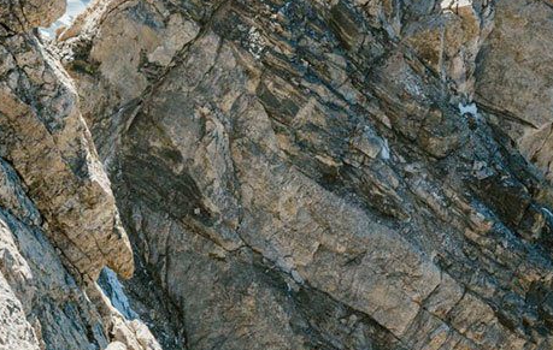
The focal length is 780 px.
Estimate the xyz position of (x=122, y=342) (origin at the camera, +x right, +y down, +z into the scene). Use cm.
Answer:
(-404, 440, 2020)

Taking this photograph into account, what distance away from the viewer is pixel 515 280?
39763mm

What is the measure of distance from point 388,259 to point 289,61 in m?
10.4

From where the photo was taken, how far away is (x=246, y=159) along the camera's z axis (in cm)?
3718

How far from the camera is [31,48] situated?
20796 mm

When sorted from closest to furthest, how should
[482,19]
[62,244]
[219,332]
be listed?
[62,244], [219,332], [482,19]

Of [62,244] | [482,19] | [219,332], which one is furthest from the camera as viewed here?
[482,19]

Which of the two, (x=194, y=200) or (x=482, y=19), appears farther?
(x=482, y=19)

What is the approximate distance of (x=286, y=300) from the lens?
36382 millimetres

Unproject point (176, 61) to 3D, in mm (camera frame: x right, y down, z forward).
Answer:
(-4751, -5393, 36655)

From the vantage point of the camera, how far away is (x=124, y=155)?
119 ft

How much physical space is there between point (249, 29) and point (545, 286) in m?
19.3

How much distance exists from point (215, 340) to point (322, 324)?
5.07 metres

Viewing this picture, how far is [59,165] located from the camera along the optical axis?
20912mm

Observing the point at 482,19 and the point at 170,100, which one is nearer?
the point at 170,100

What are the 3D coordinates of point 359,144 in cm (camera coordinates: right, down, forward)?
(385, -144, 3786)

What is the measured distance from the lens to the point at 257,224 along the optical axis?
37.1 metres

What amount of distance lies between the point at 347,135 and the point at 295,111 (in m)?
2.72

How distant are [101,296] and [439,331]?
20.6 meters

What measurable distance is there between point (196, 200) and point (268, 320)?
6374 millimetres

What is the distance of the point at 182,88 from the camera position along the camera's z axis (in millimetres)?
36672

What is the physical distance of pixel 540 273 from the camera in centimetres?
4043

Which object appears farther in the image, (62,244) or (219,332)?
(219,332)
